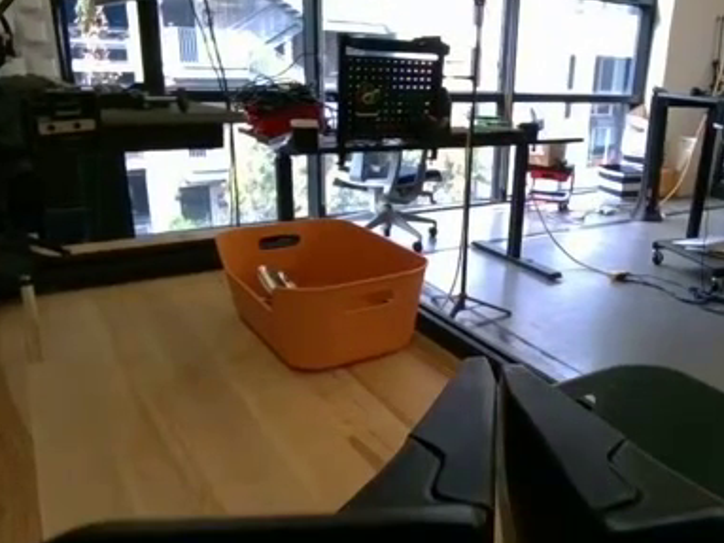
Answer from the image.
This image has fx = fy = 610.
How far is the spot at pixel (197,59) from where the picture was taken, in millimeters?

3545

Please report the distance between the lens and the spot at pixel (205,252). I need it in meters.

0.797

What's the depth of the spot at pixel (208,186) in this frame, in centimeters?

360.3

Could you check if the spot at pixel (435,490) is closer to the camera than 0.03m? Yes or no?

No

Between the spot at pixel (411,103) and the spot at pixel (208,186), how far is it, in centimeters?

150.2

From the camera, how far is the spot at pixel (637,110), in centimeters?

493.8

